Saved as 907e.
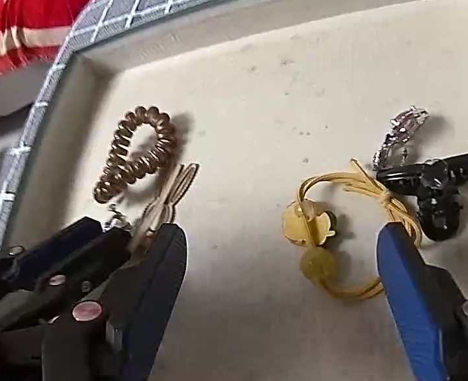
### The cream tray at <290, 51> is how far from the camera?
In this image, the depth of the cream tray at <290, 51> is roughly 8.4 inches.

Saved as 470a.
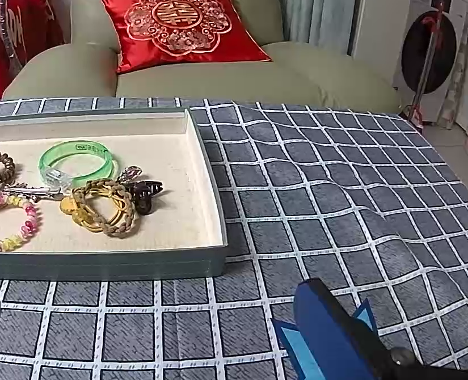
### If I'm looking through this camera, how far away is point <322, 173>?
From the lens, point <322, 173> is about 15.3 inches away.

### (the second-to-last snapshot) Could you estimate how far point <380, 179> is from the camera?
Along the camera's viewing axis, point <380, 179> is 5.8 inches out.

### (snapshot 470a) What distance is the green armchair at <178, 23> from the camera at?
The depth of the green armchair at <178, 23> is 34.4 inches.

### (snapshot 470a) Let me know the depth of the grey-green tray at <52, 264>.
The range from the camera to the grey-green tray at <52, 264> is 8.4 inches.

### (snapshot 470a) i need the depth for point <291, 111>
The distance between the lens and point <291, 111> is 19.6 inches.

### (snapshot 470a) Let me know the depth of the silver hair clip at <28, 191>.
From the lens, the silver hair clip at <28, 191> is about 11.0 inches away.

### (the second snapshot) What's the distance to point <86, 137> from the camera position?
The camera's distance to point <86, 137> comes out to 14.7 inches.

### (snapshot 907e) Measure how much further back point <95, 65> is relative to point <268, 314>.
Point <95, 65> is more remote from the camera than point <268, 314> by 4.7 inches.

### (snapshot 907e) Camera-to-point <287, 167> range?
The range from the camera to point <287, 167> is 7.2 inches.

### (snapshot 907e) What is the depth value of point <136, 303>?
In camera coordinates, point <136, 303> has a depth of 3.4 inches.

